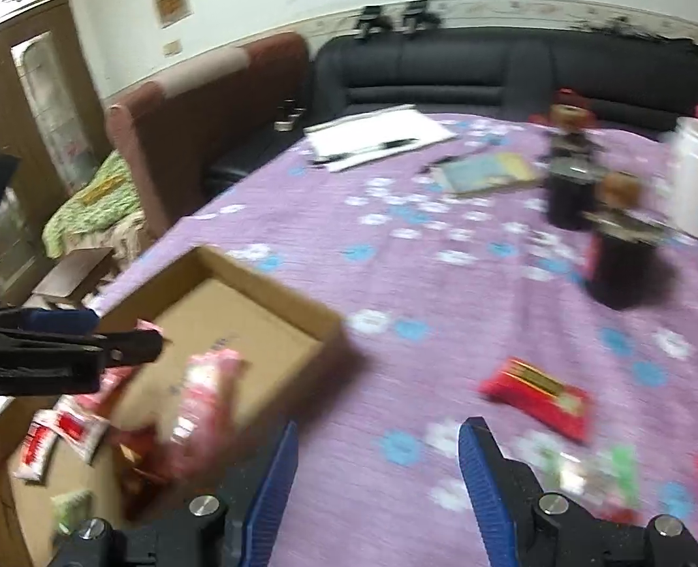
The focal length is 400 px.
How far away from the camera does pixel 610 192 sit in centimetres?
23.2

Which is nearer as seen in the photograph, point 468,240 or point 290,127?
point 468,240

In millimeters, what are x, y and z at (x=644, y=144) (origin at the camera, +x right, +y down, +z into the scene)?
(390, -201, 411)

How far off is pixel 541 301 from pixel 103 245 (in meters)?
1.952

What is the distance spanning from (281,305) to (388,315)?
0.081 m

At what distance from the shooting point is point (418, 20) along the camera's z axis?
1301 mm

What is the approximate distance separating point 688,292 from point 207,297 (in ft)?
1.370

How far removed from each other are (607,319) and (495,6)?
5.019 ft

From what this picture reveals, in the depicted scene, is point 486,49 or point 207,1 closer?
point 486,49

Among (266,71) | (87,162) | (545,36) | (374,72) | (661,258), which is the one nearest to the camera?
(661,258)

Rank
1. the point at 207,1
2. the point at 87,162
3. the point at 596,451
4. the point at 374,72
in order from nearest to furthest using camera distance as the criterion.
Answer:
1. the point at 596,451
2. the point at 374,72
3. the point at 207,1
4. the point at 87,162

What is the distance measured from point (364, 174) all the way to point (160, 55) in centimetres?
253.2

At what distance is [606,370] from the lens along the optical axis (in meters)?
0.213

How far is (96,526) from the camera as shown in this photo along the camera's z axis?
0.196 ft

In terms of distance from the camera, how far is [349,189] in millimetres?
475

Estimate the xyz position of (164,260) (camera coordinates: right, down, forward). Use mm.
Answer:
(-213, -30, 430)

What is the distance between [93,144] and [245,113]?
2152mm

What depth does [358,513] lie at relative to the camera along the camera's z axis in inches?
7.34

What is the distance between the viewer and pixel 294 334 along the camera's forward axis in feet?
0.982

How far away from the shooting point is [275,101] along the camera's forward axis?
1.597 m

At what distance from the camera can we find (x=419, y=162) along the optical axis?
0.503 metres

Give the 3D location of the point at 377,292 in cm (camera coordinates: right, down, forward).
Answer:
(2.3, 0.7, 31.7)

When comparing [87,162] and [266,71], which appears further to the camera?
[87,162]
